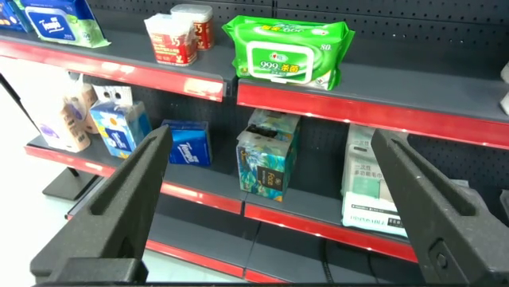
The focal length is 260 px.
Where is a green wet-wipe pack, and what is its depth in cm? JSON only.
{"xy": [287, 52], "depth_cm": 42.5}
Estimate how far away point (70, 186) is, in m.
1.28
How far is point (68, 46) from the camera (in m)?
0.57
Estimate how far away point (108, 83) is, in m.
0.81
